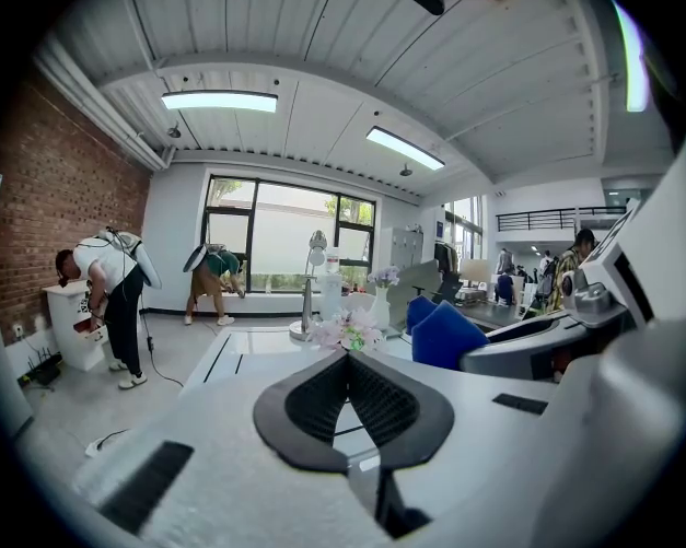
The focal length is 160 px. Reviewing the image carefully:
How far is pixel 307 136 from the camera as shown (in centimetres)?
198.1

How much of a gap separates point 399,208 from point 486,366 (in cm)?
414.7

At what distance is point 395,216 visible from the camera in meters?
3.656

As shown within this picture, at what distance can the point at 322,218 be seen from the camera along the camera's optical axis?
11.029ft

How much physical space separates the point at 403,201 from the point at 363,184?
116.2cm

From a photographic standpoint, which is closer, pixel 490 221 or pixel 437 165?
pixel 437 165

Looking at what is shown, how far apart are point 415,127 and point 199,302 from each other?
4.023m

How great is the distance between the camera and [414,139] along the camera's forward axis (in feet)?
5.983

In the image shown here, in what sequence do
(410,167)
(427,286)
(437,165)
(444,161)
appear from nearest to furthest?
1. (437,165)
2. (444,161)
3. (410,167)
4. (427,286)

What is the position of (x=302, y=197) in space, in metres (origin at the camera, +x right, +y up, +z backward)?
(-0.837, 1.576, -3.164)

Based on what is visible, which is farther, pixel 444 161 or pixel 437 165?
pixel 444 161

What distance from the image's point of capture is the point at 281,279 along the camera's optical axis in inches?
125.41

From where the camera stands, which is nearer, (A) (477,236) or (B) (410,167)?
(B) (410,167)

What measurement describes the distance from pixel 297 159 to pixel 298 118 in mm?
1039

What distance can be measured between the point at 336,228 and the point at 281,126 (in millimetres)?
2144

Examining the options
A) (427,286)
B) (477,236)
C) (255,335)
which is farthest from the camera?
(477,236)

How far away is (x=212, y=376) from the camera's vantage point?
13.04 inches

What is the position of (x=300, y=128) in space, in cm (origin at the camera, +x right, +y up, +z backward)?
(-60.2, 202.4, -181.0)

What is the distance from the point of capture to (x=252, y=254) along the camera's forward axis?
2914 millimetres

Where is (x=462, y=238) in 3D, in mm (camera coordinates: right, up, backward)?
(4246, 1236, -5055)

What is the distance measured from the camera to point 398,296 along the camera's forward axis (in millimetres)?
2881

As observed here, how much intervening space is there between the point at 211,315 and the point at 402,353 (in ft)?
10.463

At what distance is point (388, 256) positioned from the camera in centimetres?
323.6
